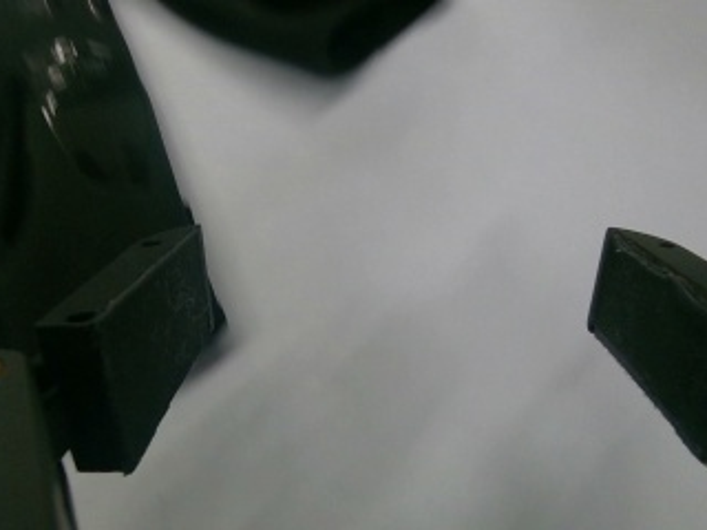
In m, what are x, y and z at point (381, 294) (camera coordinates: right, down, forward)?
(0.008, 0.009, 0.143)

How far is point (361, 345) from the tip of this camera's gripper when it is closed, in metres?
0.04

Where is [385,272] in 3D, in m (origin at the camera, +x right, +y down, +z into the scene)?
(0.010, 0.002, 0.146)

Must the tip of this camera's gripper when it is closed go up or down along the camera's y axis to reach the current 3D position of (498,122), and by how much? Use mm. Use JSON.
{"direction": "up", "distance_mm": 53}

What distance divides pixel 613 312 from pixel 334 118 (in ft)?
0.38

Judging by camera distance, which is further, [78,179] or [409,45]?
[409,45]

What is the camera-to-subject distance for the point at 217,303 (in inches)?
5.65

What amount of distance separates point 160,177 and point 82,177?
0.073ft

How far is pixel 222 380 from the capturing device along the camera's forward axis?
5.27 inches

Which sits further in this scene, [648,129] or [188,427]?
[648,129]

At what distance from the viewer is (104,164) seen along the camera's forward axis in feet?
0.51

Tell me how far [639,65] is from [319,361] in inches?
6.40

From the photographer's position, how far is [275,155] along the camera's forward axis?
16.7cm

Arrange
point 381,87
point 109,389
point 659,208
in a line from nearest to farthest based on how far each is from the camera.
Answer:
point 109,389 → point 659,208 → point 381,87

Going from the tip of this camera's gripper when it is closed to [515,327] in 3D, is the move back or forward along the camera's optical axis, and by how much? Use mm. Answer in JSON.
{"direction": "forward", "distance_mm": 25}

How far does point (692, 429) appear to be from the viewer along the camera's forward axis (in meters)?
0.07

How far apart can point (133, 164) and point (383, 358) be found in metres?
0.10

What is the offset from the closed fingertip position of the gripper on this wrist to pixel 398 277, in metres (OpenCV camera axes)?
(0.000, 0.002, 0.034)

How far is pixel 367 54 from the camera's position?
0.19 m

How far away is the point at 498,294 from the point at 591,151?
65 millimetres

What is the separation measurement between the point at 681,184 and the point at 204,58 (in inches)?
7.05

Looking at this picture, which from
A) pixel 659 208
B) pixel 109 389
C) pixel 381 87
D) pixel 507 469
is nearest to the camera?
pixel 109 389

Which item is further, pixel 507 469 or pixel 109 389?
pixel 507 469

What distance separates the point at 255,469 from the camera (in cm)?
12.3

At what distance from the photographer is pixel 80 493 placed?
0.12 metres

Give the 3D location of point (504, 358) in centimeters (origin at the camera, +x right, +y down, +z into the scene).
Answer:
(4.3, 2.6, 13.3)

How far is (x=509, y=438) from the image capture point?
0.405 feet
